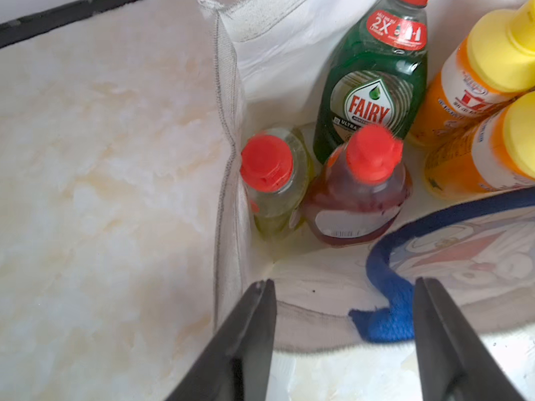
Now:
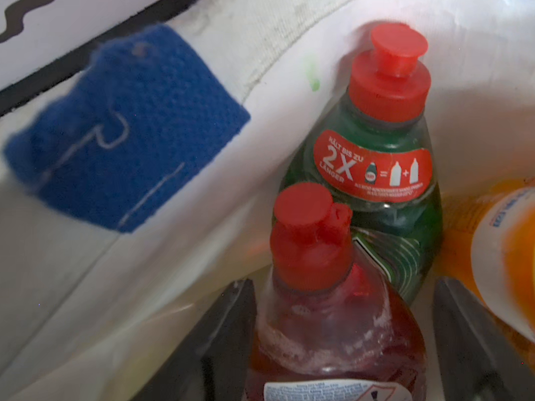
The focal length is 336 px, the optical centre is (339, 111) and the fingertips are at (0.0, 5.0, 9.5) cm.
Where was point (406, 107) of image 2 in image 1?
out of view
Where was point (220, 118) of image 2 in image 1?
out of view
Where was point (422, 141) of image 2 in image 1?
[425, 17]
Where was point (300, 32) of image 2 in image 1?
out of view
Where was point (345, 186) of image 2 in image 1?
[382, 37]
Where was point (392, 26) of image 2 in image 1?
out of view
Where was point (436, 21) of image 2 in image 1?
out of view
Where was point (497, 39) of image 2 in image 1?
out of view
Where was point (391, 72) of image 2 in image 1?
out of view
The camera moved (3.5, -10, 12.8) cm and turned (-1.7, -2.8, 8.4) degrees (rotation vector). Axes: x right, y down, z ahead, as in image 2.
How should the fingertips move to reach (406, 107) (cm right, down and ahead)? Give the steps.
Match in image 1: out of view, so can't triangulate
Depth by eye ~ 12.4 cm
Right of the camera = (x - centre x) * depth / focal length = (406 - 339) * 12.4 / 336 = 2.5 cm
Down from the camera = (y - centre y) * depth / focal length = (107 - 111) * 12.4 / 336 = -0.1 cm
Offset = (right, down, depth) - fingertips = (2.5, -0.1, 12.4) - (0.0, 5.0, 9.5) = (2.5, -5.1, 2.9) cm
Is that point where the fingertips would close? no
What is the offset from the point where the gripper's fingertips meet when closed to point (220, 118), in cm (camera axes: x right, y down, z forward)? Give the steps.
Match in image 1: out of view, so can't triangulate
Depth by eye ~ 8.7 cm
Right of the camera = (x - centre x) * depth / focal length = (220 - 339) * 8.7 / 336 = -3.1 cm
Down from the camera = (y - centre y) * depth / focal length = (118 - 111) * 8.7 / 336 = 0.2 cm
Offset = (right, down, depth) - fingertips = (-3.1, 0.2, 8.7) - (0.0, 5.0, 9.5) = (-3.1, -4.8, -0.8) cm
Is that point where the fingertips would close? no
